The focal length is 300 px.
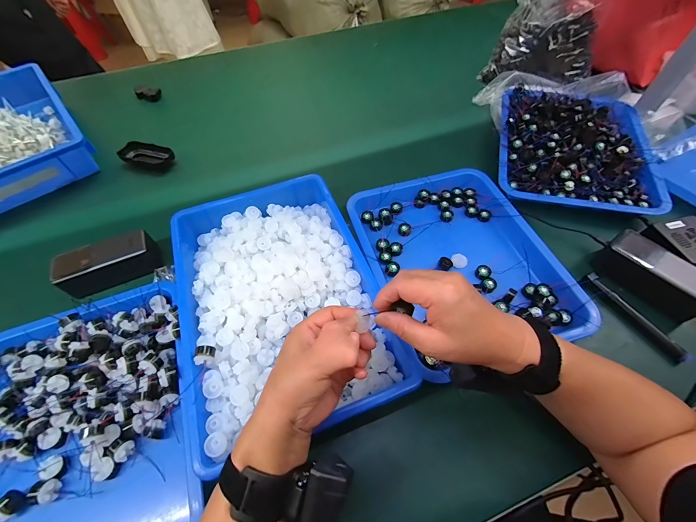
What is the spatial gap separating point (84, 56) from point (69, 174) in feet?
3.508

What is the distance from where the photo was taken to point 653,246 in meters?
0.433

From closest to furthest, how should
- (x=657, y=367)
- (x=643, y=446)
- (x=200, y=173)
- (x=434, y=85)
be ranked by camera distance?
1. (x=643, y=446)
2. (x=657, y=367)
3. (x=200, y=173)
4. (x=434, y=85)

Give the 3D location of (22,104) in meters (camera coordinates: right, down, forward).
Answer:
(-0.789, -0.378, 0.739)

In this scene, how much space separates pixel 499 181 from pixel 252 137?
1.844 feet

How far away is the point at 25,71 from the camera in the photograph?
0.759 metres

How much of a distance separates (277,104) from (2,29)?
1168 mm

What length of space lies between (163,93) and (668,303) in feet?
3.715

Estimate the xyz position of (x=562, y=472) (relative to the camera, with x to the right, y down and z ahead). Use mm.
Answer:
(232, 228, 329)

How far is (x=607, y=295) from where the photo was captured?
1.432 feet

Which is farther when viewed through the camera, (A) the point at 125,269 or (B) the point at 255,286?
(A) the point at 125,269

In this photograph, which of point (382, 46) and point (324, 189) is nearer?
point (324, 189)

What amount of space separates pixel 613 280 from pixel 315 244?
1.475 feet

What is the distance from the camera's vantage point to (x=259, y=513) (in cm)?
23.1

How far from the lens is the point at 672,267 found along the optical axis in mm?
411

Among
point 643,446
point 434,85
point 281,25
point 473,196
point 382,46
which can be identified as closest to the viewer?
point 643,446

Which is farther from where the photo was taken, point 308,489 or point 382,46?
point 382,46

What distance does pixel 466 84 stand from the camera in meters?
0.797

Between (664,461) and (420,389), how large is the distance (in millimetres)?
214

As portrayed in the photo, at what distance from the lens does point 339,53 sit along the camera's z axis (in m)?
0.951

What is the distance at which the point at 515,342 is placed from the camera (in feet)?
0.826

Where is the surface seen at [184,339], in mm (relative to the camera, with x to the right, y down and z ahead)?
(-195, 94, 365)

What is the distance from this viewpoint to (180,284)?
1.353ft
